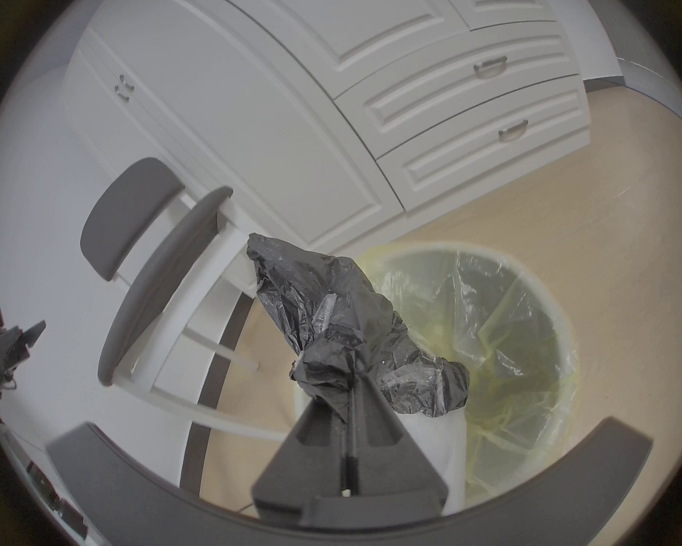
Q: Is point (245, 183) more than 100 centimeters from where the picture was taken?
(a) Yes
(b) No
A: b
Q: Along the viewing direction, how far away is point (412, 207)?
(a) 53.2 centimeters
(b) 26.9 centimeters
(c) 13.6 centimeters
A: a
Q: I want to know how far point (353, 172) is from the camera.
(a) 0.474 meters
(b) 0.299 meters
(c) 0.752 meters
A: a
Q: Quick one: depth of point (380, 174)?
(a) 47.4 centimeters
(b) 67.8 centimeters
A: a
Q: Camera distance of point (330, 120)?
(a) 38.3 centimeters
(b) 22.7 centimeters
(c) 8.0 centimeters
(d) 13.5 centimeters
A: a
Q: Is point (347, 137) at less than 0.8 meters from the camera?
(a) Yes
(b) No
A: a
